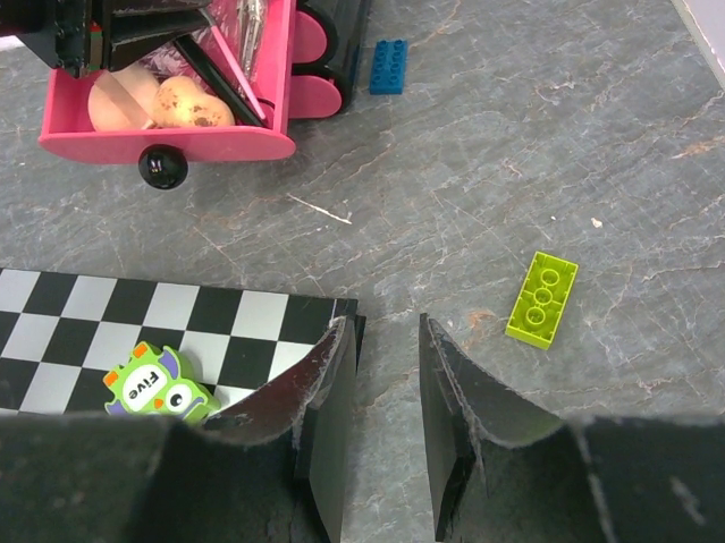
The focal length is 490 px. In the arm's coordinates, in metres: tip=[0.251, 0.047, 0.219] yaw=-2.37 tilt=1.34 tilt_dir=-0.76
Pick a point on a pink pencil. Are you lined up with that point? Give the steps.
Pink pencil: at (215, 27)
Where the gripper would land if lowered vertically: (430, 431)
Error right in the picture ≈ -0.137 m
Error up in the picture ≈ 0.260 m
Picture right, in the arm's axes = (cos(yaw), sin(yaw)) = (cos(-2.37), sin(-2.37)) = (-0.717, -0.697)
Picture up, in the arm's axes = (-sin(yaw), cos(yaw)) = (0.697, -0.717)
Move = error right · picture right + error up · picture up = -0.137 · (-0.717, -0.697) + 0.260 · (0.697, -0.717) = (0.279, -0.091) m
Goal = tip + move = (0.251, 0.047) + (0.279, -0.091) = (0.530, -0.044) m
Distance to move = √(0.279² + (-0.091)²) = 0.293 m
Lined up (within 0.02 m)? 0.293 ≥ 0.02, so no
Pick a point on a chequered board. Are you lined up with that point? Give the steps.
Chequered board: at (55, 325)
Where the gripper would land if lowered vertically: (430, 431)
Error right in the picture ≈ -0.280 m
Error up in the picture ≈ 0.075 m
Picture right, in the arm's axes = (cos(yaw), sin(yaw)) = (cos(-2.37), sin(-2.37)) = (-0.717, -0.697)
Picture up, in the arm's axes = (-sin(yaw), cos(yaw)) = (0.697, -0.717)
Move = error right · picture right + error up · picture up = -0.280 · (-0.717, -0.697) + 0.075 · (0.697, -0.717) = (0.253, 0.141) m
Goal = tip + move = (0.251, 0.047) + (0.253, 0.141) = (0.504, 0.188) m
Distance to move = √(0.253² + 0.141²) = 0.290 m
Lined up (within 0.02 m)? 0.290 ≥ 0.02, so no
